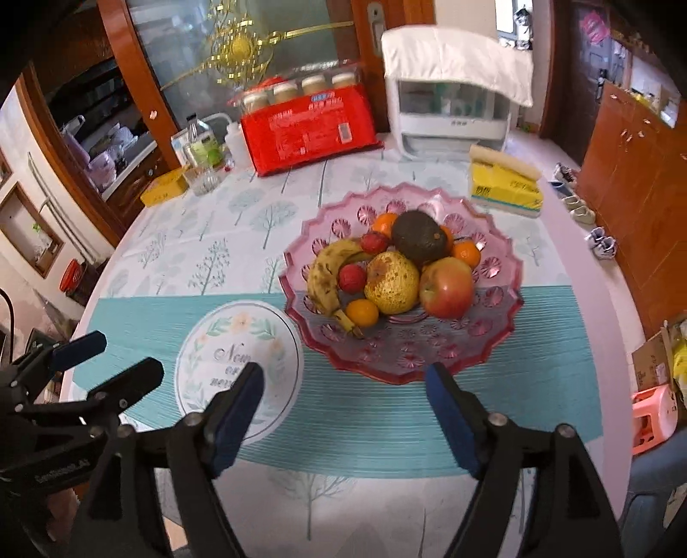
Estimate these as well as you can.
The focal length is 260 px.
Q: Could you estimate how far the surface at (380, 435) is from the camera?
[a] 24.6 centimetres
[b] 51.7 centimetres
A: a
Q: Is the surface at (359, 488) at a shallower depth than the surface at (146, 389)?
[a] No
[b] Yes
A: a
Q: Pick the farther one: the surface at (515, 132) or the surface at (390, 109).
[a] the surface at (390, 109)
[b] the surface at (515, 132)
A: b
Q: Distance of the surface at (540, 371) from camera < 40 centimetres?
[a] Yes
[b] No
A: a
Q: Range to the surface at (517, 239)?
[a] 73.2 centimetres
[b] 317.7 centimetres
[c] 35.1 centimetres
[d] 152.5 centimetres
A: c
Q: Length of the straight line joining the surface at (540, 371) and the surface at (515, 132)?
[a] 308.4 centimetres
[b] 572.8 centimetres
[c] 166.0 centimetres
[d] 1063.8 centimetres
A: a
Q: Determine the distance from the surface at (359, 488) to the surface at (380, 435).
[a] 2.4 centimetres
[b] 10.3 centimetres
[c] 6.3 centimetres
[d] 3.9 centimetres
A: c
